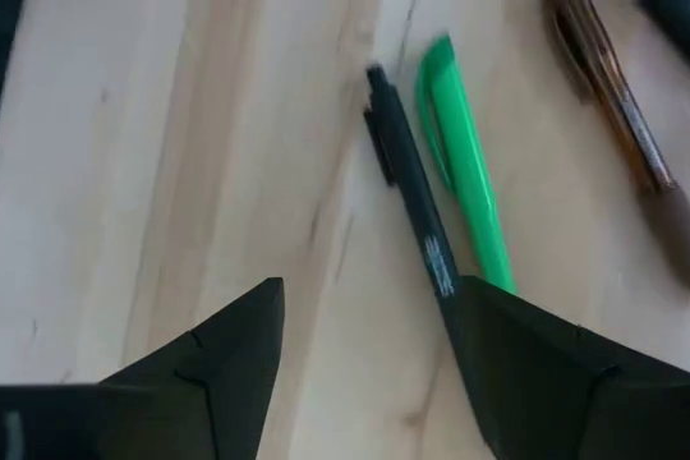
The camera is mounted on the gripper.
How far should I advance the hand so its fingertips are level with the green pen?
4.8 centimetres
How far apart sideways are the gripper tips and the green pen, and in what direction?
right by 3.2 centimetres
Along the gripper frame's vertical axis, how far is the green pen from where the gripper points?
up by 2.6 centimetres
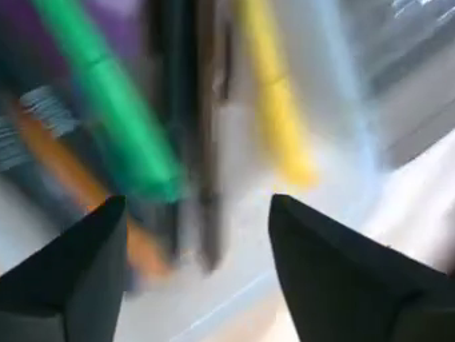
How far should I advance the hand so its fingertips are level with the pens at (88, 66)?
4.0 centimetres
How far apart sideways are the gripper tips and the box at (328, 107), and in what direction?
right by 6.0 centimetres
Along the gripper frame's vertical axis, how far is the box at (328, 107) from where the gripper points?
up by 0.4 centimetres
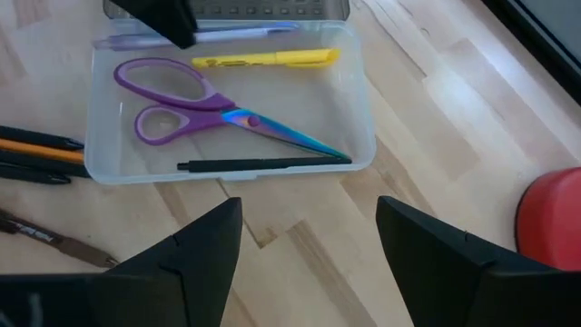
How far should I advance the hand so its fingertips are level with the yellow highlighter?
18.7 centimetres
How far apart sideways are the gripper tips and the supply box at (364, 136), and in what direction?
right by 5.2 centimetres
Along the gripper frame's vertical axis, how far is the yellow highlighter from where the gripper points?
up by 5.0 centimetres
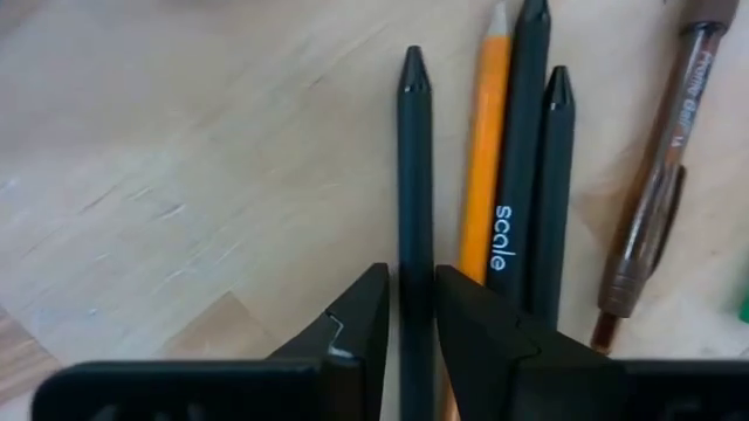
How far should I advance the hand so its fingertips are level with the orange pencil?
0.7 centimetres
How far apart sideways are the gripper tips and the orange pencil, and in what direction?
right by 1.9 centimetres
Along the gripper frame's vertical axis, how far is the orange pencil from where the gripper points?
up by 3.3 centimetres
